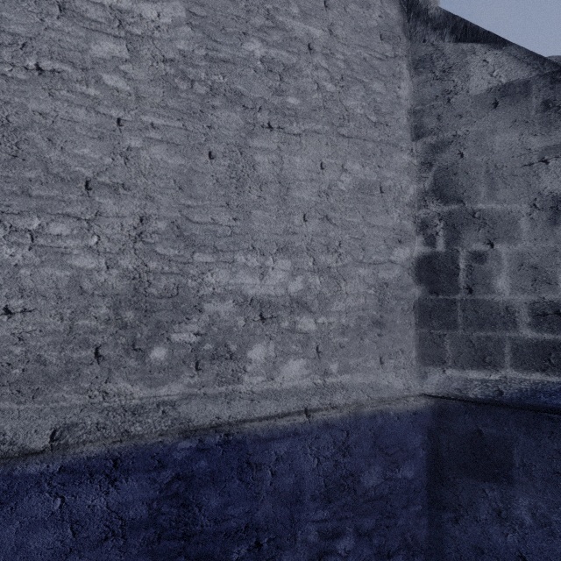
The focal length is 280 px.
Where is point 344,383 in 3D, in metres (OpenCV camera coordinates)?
(0.56, 0.89, 2.43)

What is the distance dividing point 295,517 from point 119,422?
4.70ft

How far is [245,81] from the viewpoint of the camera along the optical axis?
7.75ft

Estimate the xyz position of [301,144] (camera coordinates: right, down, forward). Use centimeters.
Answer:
(18, -121, 248)

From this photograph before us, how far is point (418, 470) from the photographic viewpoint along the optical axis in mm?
2443

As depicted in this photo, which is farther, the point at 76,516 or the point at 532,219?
the point at 532,219

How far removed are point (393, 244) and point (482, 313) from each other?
1.00 metres

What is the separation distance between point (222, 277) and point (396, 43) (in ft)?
10.1

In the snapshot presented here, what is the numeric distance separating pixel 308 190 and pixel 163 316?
1584 mm

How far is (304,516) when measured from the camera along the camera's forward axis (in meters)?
2.08

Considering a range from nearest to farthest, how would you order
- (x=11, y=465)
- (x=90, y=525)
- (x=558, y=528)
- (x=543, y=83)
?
(x=11, y=465), (x=90, y=525), (x=558, y=528), (x=543, y=83)

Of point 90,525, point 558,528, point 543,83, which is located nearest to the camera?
point 90,525

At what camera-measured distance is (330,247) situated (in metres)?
2.50

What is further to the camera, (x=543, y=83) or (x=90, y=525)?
(x=543, y=83)

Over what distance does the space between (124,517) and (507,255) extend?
3.49m

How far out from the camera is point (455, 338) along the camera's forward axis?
8.56 ft

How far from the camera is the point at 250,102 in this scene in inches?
92.9

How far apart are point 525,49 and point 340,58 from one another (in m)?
1.64

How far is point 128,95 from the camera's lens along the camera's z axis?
6.73ft

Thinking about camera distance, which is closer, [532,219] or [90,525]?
[90,525]

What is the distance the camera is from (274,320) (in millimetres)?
2277

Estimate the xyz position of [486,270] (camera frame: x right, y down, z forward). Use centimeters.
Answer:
(187, -9, 255)

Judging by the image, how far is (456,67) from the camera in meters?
2.78
